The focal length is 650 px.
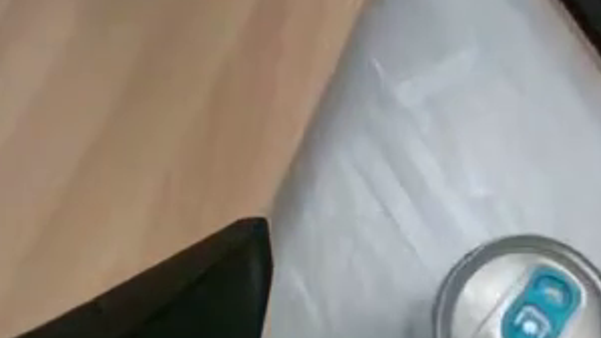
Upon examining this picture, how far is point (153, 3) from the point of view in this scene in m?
0.298

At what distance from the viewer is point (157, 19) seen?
0.296 metres

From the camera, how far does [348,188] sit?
0.318 metres

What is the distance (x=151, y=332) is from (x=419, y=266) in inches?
9.69

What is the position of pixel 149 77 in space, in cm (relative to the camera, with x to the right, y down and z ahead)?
(-6.1, -3.8, 28.9)

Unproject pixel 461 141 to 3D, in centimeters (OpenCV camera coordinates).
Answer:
(8.1, -1.3, 31.9)

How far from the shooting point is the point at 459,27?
0.336m

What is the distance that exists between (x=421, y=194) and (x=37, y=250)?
16.3cm

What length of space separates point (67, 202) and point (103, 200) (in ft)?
0.045

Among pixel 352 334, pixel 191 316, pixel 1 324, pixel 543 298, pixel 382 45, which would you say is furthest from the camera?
pixel 382 45

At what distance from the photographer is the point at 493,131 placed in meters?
0.320

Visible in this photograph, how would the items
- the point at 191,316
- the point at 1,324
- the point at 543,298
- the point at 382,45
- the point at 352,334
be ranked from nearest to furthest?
the point at 191,316 → the point at 543,298 → the point at 1,324 → the point at 352,334 → the point at 382,45

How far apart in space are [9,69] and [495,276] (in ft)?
0.720

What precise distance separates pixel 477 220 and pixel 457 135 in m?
0.044

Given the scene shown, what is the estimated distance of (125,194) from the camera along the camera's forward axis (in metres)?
0.277

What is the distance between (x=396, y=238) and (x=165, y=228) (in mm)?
105

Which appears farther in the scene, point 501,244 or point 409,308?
point 409,308

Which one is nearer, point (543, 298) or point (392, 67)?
point (543, 298)

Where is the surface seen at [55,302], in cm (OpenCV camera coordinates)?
(-8.9, 5.0, 26.8)

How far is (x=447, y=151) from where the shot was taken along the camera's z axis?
31.9 cm

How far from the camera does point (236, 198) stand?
0.272 meters

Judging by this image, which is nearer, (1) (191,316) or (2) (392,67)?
(1) (191,316)

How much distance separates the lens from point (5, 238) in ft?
0.907
